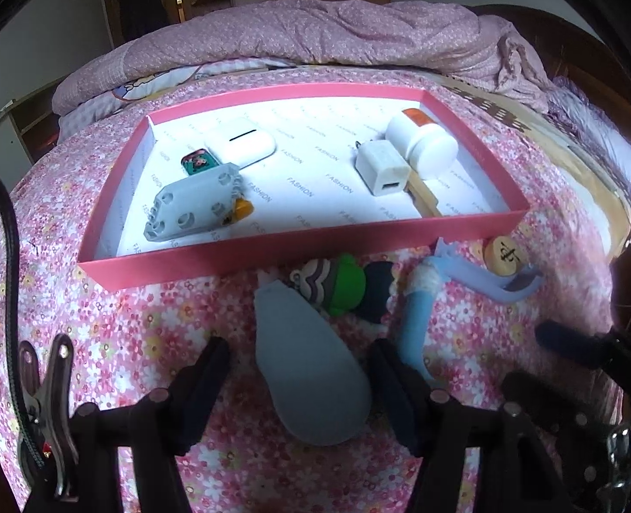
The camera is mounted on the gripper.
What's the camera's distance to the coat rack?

I don't see the coat rack anywhere in the frame.

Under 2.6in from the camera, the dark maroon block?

There isn't a dark maroon block in this view.

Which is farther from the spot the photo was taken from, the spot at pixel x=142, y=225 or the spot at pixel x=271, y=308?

I'd go with the spot at pixel x=142, y=225.

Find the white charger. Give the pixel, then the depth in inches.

x=382, y=167, 6.0in

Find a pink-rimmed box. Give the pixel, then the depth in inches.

x=264, y=248, 4.7in

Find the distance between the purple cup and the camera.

I don't see any purple cup in this image.

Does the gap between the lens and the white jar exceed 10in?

No.

